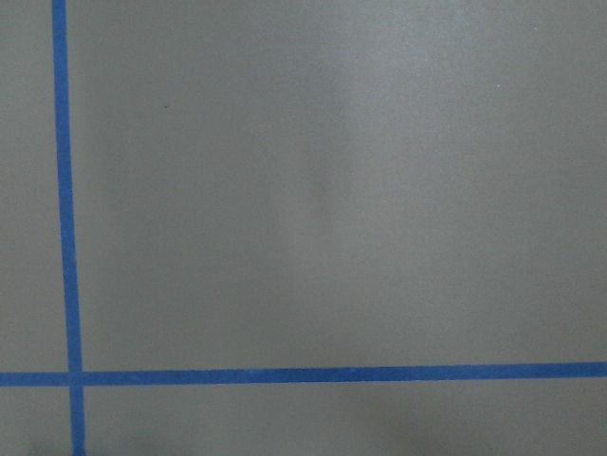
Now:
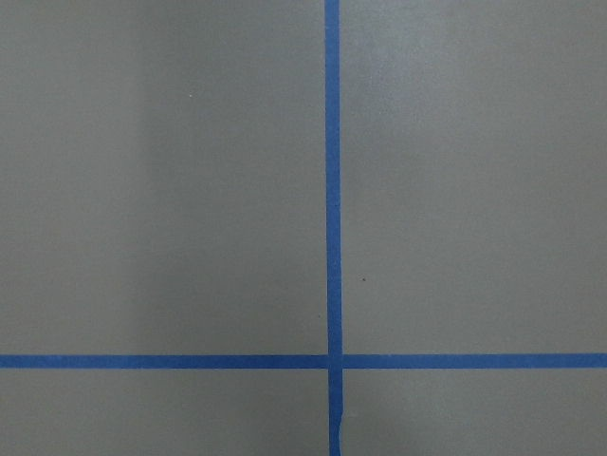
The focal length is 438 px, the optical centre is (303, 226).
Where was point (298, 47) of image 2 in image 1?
out of view
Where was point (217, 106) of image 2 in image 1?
[522, 98]
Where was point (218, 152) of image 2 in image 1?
[524, 147]
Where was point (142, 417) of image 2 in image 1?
[441, 432]
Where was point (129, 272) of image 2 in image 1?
[426, 276]
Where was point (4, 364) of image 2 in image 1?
[284, 378]
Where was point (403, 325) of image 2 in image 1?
out of view
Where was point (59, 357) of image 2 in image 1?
[347, 370]
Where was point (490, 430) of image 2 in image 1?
out of view
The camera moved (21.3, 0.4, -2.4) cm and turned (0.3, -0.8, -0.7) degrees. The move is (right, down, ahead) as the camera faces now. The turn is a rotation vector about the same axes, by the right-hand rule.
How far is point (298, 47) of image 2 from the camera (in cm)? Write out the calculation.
Same point in image 1: out of view, so can't triangulate
Estimated depth ~ 31.1 cm
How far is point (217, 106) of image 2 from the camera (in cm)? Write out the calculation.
Same point in image 1: (522, 98)
Lens distortion: small
With the camera's turn undone = (522, 98) rotated by (-0.3, 0.8, 0.7) degrees = (531, 102)
Disparity in x = 531 - 217 = 314 px
Pixels from centre = 531 - 303 = 228 px
Depth = (focal length * move right - pixels from centre * move ahead) / disparity = (438 * 21.3 - 228 * (-2.4)) / 314 = (9329.4 - (-547.2)) / 314 = 9876.6 / 314 = 31.5 cm
